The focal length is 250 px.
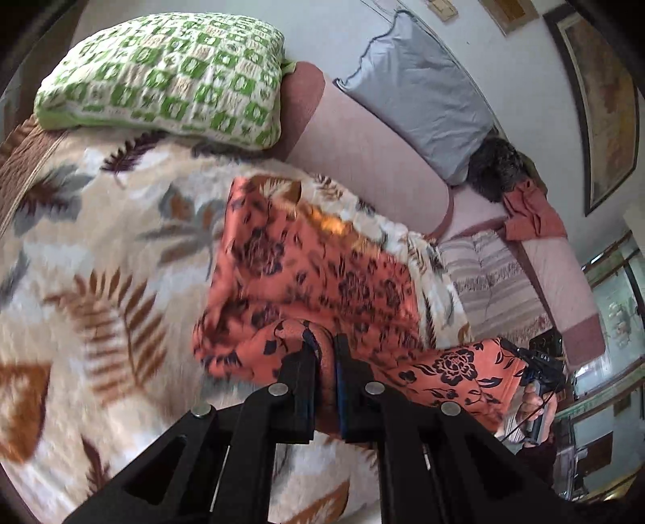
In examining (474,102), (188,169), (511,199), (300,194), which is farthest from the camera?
(511,199)

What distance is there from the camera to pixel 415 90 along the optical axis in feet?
1.831

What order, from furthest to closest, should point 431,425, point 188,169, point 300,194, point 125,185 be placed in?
point 300,194
point 188,169
point 125,185
point 431,425

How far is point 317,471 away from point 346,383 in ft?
0.892

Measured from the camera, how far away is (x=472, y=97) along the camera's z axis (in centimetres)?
57.5

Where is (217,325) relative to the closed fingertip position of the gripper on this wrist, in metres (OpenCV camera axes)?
(-0.117, 0.020, 0.125)

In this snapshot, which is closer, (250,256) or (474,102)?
(250,256)

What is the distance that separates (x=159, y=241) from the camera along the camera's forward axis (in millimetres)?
273

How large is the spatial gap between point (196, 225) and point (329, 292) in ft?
0.761

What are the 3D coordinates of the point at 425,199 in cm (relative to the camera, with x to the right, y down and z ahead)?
(36.5, -27.0, 78.3)

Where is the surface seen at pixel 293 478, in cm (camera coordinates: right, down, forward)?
(-3.6, 25.3, 23.2)

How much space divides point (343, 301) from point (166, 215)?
0.310 meters

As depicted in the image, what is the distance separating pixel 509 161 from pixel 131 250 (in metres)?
1.237

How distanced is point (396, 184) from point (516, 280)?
0.620m

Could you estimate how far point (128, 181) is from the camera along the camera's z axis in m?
0.265

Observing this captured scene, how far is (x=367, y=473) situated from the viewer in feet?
0.936

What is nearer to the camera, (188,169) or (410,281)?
(188,169)

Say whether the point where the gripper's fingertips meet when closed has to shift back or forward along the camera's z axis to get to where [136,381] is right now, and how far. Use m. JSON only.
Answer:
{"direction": "forward", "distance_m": 0.040}

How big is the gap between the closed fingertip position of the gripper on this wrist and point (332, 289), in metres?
0.274

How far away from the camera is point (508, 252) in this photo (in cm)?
82.8

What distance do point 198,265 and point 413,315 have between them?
0.456 metres

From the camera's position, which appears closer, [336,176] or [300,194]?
[300,194]

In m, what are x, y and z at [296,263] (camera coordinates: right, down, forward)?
(-0.038, -0.020, 0.374)

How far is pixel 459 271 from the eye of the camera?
859 mm

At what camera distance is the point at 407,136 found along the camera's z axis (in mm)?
680

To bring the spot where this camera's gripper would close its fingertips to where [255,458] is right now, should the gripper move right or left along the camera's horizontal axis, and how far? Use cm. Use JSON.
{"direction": "left", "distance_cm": 1.7}

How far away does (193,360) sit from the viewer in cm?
23.9
